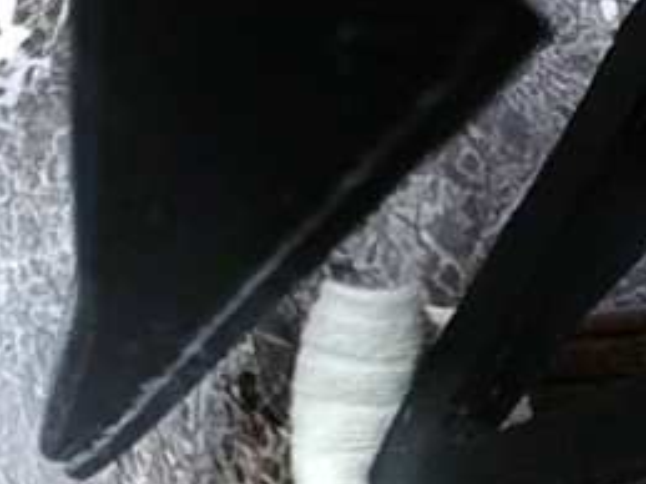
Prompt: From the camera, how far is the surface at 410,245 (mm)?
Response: 126 mm.

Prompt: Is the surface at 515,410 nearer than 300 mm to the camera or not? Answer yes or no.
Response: Yes.

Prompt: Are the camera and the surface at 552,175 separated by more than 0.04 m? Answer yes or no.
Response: Yes.

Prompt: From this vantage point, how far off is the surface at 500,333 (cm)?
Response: 9.5 cm.

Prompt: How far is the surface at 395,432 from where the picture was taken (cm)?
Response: 10.2 cm.

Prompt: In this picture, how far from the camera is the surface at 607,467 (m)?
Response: 0.073 m.

